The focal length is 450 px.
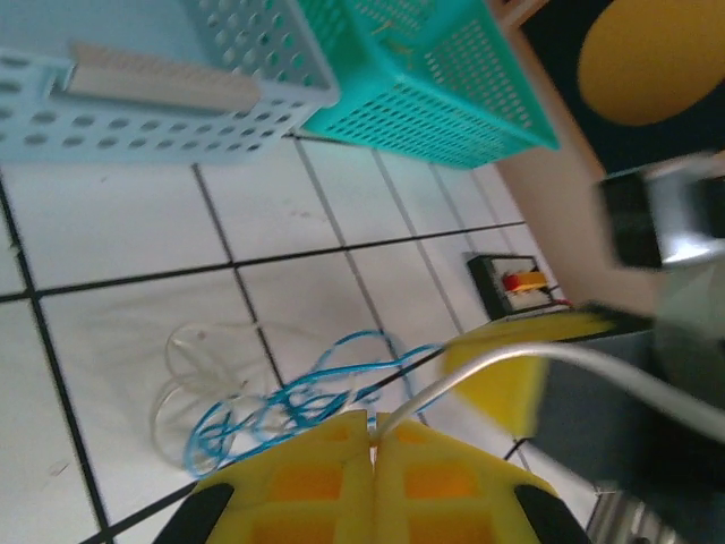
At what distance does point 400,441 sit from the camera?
0.079 m

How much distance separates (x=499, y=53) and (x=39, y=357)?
0.573 metres

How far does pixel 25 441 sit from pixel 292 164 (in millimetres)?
237

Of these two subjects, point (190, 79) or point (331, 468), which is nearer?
point (331, 468)

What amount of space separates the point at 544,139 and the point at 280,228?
0.321m

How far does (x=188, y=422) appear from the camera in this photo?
0.675 feet

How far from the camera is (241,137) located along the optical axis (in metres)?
0.260

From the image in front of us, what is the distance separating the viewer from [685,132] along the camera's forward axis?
1.864 feet

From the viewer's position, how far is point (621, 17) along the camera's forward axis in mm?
595

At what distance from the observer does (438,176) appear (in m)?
0.504

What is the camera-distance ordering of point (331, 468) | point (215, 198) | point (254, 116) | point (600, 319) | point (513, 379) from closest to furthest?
point (331, 468) < point (513, 379) < point (600, 319) < point (254, 116) < point (215, 198)

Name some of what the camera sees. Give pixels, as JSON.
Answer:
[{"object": "whitish cord", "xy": [453, 380]}]

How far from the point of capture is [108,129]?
0.201 m

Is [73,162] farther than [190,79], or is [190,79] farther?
[73,162]

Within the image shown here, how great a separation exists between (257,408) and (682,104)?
641mm

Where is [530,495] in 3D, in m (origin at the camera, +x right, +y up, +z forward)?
(0.024, -0.031, 0.062)

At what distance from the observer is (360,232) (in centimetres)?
35.9

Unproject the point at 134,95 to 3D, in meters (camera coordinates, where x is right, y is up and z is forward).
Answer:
(-0.088, 0.069, 0.172)
